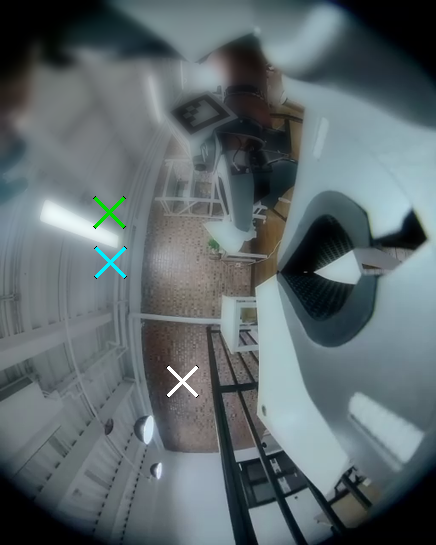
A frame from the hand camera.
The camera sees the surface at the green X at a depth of 1.74 m.
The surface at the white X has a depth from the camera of 2.26 m.
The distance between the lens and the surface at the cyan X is 2.08 m.
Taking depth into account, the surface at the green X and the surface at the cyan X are 0.94 m apart.
